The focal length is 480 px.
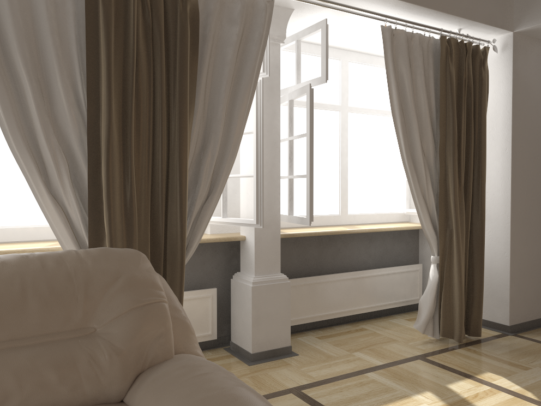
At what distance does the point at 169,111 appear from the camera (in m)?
2.42

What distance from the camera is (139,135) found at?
2.34m

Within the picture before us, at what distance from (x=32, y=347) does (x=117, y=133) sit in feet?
3.62

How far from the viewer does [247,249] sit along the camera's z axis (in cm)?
323

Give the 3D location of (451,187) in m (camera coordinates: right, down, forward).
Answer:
(1.28, -0.11, 3.41)

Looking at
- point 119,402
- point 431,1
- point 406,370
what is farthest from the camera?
point 431,1

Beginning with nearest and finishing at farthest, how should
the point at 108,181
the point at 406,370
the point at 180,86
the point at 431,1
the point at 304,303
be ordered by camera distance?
the point at 108,181 < the point at 180,86 < the point at 406,370 < the point at 431,1 < the point at 304,303

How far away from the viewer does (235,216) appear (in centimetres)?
349

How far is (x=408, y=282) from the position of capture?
4257 millimetres

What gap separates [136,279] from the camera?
167cm

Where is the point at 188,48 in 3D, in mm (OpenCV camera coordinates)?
(-406, -767, 2410)

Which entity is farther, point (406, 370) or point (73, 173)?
point (406, 370)

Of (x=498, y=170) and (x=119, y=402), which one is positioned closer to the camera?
(x=119, y=402)

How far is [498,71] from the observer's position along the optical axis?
3.76 meters

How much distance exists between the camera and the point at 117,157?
224cm

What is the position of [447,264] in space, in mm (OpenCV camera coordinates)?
(1269, 444, 3463)

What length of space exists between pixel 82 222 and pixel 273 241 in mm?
1340

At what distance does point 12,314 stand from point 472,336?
321cm

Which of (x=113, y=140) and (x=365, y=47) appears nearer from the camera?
(x=113, y=140)

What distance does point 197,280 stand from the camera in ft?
11.0

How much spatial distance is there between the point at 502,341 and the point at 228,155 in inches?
97.6

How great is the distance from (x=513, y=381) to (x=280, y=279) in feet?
4.93

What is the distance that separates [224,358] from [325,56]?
209cm
